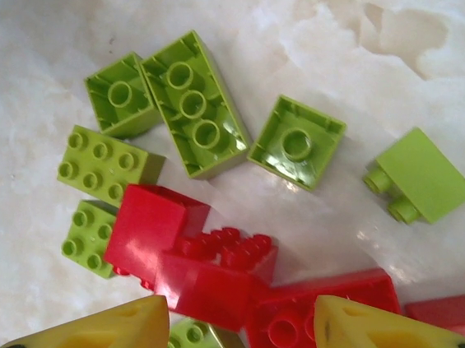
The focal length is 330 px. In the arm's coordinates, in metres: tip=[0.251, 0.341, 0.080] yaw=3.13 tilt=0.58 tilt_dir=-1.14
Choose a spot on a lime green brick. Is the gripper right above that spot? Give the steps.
Lime green brick: pixel (99, 164)
Going straight down, the gripper lands at: (258, 292)
Offset right in the picture: about -0.088 m
Offset up in the picture: about 0.053 m
Picture right, in the arm's axes = (cos(yaw), sin(yaw)) = (cos(3.13), sin(3.13)) = (-1.000, 0.012)
Picture up, in the arm's axes = (-sin(yaw), cos(yaw)) = (-0.012, -1.000)
Move = offset right * picture right + offset up * picture up = -0.088 * (-1.000, 0.012) + 0.053 * (-0.012, -1.000) = (0.087, -0.054) m
New position = tip + move = (0.251, 0.341) + (0.087, -0.054) = (0.338, 0.287) m
Distance to move = sqrt(0.087^2 + (-0.054)^2) = 0.102 m
Lined up (within 0.02 m)? 0.102 >= 0.02, so no
